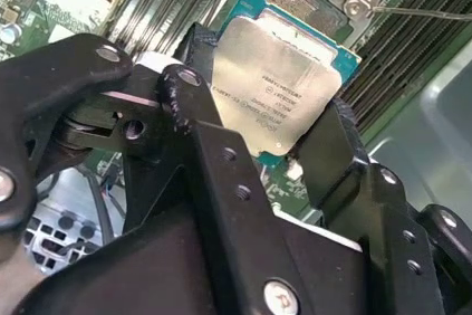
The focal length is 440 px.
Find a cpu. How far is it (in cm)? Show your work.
Location: (277, 80)
Edges: (215, 47), (319, 113)
Size in the image = sqrt((319 - 215)**2 + (113 - 47)**2) = 123 px
Actual size ~ 4.2 cm
Distance = focal length * actual size / size in the image = 440 * 4.2 / 123 = 15.0 cm
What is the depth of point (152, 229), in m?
0.073
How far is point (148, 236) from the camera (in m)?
0.071
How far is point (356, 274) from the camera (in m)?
0.086
